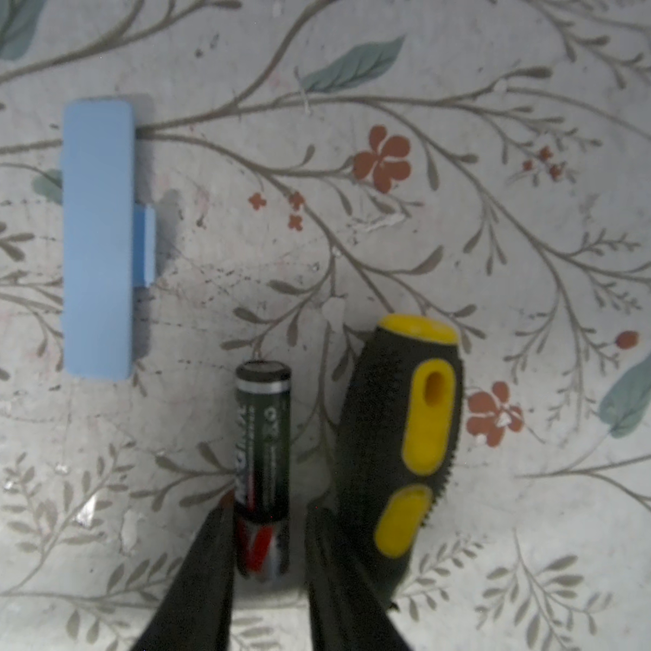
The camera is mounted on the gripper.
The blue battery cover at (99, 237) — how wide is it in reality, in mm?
Somewhere near 22 mm.

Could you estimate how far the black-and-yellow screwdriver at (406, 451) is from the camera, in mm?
Roughly 78 mm from the viewpoint.

